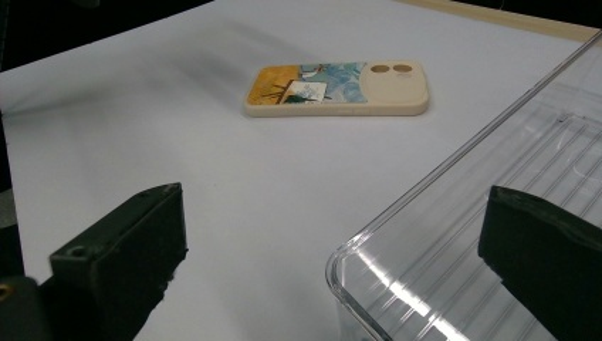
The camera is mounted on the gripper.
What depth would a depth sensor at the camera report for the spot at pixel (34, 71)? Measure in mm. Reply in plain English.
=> Roughly 438 millimeters.
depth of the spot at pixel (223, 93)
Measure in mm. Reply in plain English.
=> Depth: 328 millimeters.
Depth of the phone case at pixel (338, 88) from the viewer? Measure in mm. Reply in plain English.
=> The phone case at pixel (338, 88) sits about 286 millimeters away.
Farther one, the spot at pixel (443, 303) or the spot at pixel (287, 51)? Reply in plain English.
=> The more distant is the spot at pixel (287, 51).
